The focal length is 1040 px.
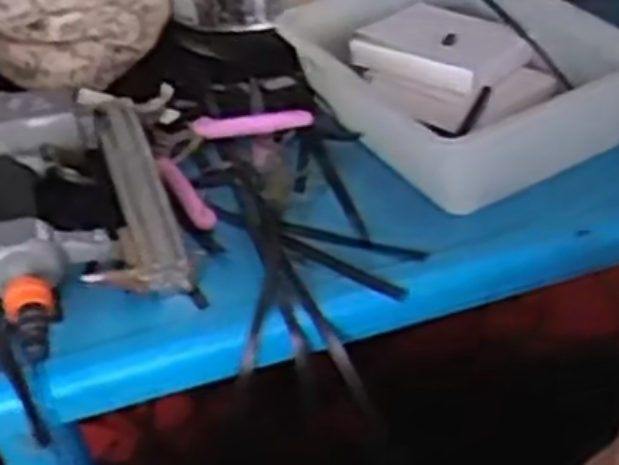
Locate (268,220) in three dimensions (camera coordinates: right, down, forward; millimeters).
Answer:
(-29, -9, 767)

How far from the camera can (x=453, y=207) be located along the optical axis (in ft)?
2.509

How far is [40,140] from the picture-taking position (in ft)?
2.717

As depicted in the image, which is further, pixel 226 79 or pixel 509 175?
pixel 226 79

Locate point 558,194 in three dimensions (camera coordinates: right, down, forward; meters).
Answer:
(0.184, -0.028, 0.758)

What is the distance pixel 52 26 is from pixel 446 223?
0.396 meters

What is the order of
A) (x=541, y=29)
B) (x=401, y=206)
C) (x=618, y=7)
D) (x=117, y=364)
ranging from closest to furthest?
(x=117, y=364)
(x=401, y=206)
(x=541, y=29)
(x=618, y=7)

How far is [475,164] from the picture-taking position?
734 mm

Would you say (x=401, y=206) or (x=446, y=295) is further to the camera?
(x=401, y=206)

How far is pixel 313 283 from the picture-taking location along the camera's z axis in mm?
713

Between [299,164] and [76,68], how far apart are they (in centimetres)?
22.1

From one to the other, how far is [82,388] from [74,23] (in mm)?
365

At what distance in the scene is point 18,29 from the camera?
921 mm

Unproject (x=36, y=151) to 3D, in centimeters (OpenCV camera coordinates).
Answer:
(-21.0, -6.3, 82.3)

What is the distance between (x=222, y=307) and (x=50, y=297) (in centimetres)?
11.3

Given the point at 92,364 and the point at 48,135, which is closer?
the point at 92,364

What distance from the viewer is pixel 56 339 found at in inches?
27.91

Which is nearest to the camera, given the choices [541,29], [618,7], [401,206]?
[401,206]

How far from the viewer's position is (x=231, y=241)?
762 mm

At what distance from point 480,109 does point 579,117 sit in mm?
78

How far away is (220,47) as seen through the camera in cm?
92.6

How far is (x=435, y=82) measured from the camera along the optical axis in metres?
0.823

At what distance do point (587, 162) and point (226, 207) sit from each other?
0.277 metres
